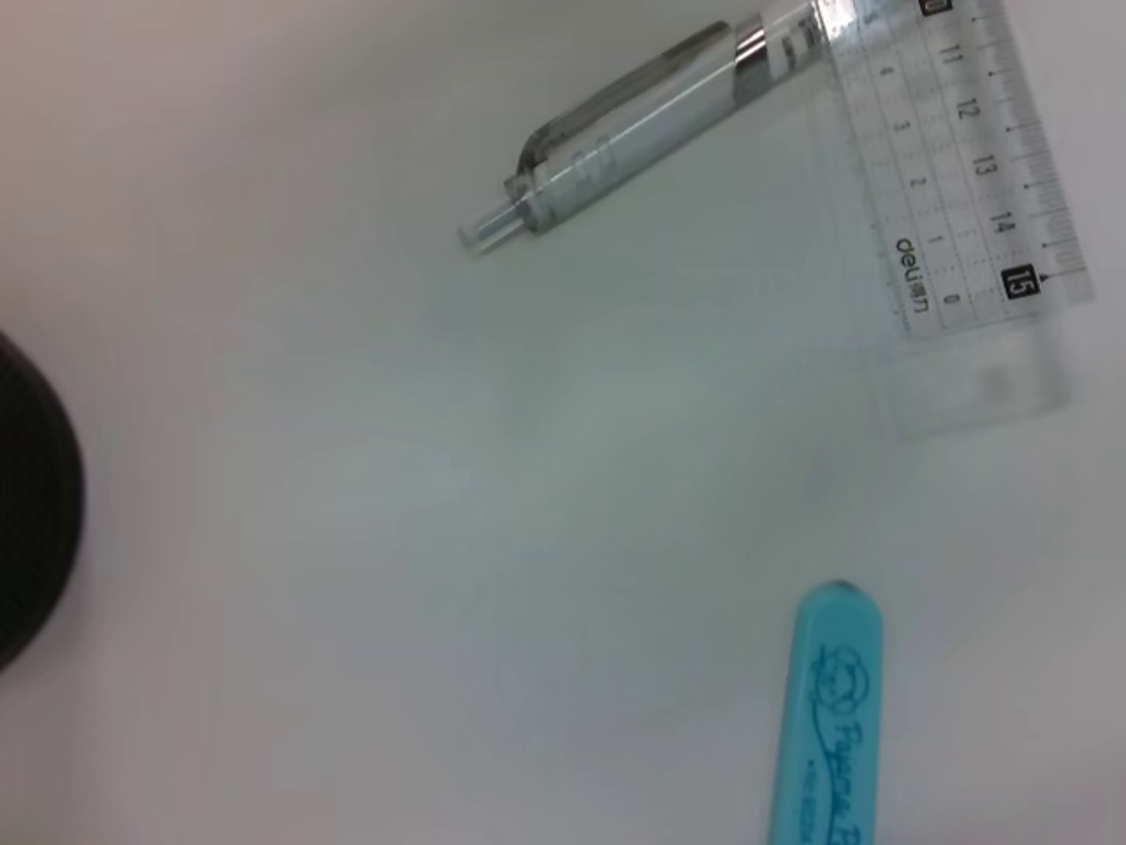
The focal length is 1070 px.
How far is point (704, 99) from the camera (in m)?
0.20
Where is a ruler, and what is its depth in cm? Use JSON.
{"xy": [959, 196], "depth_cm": 18.9}
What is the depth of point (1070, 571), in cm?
19.1
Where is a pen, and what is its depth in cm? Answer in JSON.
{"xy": [625, 124], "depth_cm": 19.4}
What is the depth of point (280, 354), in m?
0.21
